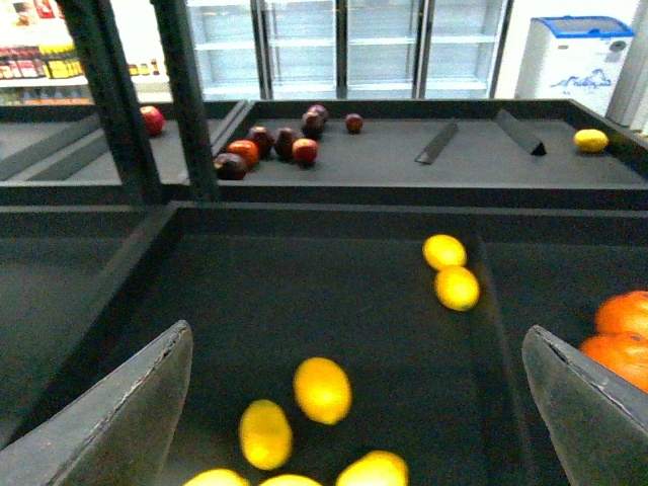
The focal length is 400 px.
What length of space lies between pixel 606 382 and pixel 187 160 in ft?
2.871

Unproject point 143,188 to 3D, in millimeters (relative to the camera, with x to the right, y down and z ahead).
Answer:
(-394, -129, 873)

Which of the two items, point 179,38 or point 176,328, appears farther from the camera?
point 179,38

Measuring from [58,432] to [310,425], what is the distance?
1.625 feet

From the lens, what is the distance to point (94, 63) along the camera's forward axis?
71.3 centimetres

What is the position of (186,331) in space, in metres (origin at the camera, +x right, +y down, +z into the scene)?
(-0.034, 0.020, 0.098)

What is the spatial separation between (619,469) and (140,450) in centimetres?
8.9

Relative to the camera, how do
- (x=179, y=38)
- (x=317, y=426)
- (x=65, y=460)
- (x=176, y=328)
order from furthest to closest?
(x=179, y=38), (x=317, y=426), (x=176, y=328), (x=65, y=460)

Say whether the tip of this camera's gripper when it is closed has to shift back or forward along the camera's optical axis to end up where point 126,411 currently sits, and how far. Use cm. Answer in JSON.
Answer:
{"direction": "back", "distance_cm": 2.9}

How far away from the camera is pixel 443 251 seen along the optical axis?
0.751 metres

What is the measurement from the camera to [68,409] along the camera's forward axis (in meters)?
0.069

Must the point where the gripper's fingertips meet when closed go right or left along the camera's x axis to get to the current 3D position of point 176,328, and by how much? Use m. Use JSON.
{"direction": "left", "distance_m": 0.042}

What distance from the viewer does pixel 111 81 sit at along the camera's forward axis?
2.413 ft

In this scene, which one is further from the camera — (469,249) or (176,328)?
(469,249)

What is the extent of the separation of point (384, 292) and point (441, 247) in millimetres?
142

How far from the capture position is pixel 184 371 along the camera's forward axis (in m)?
0.095

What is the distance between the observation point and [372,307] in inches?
27.61

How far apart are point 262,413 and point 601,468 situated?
458mm

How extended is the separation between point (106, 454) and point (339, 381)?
473 mm

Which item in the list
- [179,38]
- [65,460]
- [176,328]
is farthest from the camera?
[179,38]

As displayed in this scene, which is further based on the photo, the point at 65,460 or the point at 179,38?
the point at 179,38

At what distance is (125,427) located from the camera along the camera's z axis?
7.1 cm

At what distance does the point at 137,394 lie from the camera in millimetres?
74

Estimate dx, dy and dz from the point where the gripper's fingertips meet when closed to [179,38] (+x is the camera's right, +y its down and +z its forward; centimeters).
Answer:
(-26.7, -39.7, 61.6)

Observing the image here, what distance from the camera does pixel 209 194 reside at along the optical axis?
2.927 ft

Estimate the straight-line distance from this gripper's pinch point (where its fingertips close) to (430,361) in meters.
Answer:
0.546

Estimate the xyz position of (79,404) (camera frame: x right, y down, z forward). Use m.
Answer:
(-0.043, 0.027, 0.070)
